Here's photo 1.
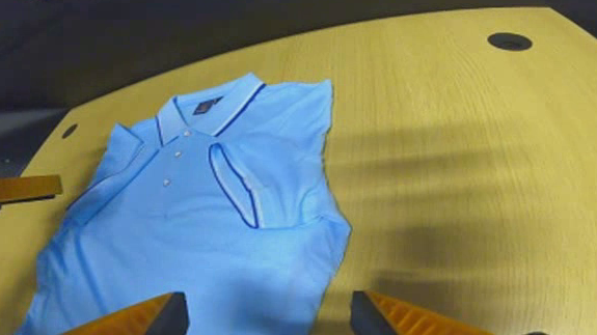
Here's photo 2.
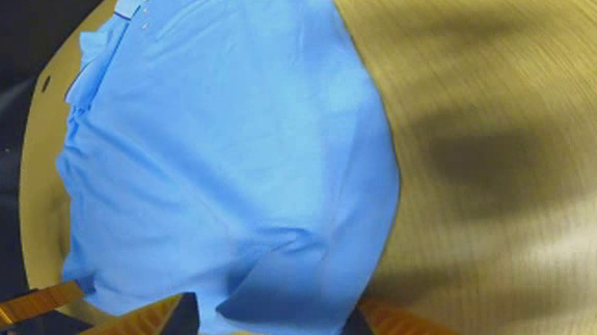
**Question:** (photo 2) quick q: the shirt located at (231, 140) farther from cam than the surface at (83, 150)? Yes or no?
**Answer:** no

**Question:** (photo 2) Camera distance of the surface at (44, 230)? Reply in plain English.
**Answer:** 446 millimeters or so.

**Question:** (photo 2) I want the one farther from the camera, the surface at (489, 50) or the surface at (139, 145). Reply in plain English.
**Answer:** The surface at (139, 145) is further.

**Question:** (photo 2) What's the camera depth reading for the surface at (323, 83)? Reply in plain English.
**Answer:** Somewhere near 198 millimeters.

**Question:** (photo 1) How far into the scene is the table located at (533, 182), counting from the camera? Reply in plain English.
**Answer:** The table located at (533, 182) sits about 230 millimeters away.

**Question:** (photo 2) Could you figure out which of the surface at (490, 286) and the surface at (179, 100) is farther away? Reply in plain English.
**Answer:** The surface at (179, 100) sits farther back.

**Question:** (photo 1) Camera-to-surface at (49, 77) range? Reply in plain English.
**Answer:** Approximately 574 millimeters.

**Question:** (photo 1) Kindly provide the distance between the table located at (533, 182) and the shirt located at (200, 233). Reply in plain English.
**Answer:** 310 millimeters or so.

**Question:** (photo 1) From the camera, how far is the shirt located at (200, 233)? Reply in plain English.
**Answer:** Somewhere near 306 millimeters.

